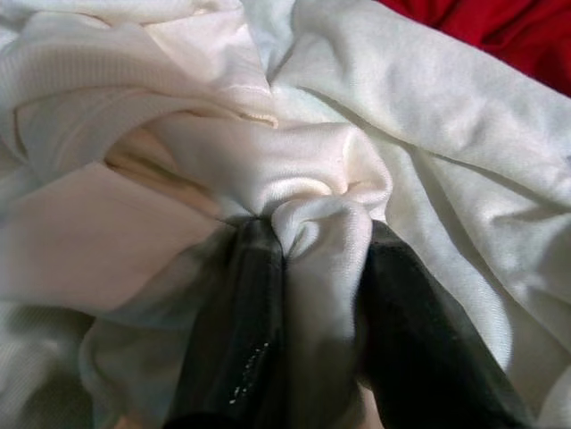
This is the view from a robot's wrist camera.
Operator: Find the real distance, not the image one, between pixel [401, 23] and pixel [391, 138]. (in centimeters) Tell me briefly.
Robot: Between pixel [401, 23] and pixel [391, 138], the distance is 3.4 cm.
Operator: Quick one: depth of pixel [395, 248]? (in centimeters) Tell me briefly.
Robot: The distance from the camera to pixel [395, 248] is 7.2 cm.
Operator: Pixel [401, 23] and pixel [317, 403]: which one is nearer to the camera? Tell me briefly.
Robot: Between pixel [401, 23] and pixel [317, 403], the one that comes first in depth is pixel [317, 403].
